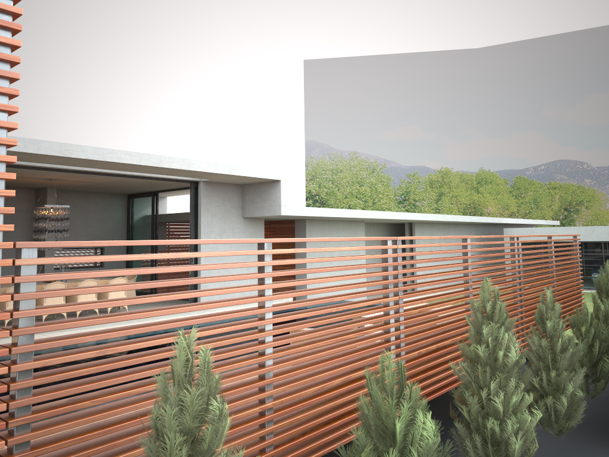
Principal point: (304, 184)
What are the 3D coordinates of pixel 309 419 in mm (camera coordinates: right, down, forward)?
(41, 1896, 4236)

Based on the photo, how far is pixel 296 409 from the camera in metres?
4.04

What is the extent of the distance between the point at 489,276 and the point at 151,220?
1873 cm

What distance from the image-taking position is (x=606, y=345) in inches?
301

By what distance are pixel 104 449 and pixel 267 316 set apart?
4.64 feet

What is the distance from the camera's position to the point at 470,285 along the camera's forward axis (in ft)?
21.7

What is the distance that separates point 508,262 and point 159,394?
2529 centimetres

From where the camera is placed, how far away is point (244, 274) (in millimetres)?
3869

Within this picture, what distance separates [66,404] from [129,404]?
382 mm

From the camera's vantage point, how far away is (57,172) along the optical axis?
38.4 feet

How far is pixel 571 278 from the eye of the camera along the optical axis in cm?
1036

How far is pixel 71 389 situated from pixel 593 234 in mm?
24539

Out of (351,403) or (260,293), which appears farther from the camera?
(351,403)

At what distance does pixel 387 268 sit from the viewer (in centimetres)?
527

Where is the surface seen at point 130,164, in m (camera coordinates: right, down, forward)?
(-3.50, -0.40, 10.58)

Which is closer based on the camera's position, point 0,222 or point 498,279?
point 0,222

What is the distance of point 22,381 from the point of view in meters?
2.60

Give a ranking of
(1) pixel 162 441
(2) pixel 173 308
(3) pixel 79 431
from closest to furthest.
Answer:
(1) pixel 162 441 → (3) pixel 79 431 → (2) pixel 173 308

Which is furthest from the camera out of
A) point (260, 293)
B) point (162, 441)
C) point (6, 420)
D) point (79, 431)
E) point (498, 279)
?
point (498, 279)

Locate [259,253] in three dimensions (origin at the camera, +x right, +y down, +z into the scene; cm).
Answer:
(-33, 51, 387)

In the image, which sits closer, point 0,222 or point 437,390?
point 0,222

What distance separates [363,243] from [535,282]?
1060 cm

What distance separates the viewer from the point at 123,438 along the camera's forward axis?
297cm
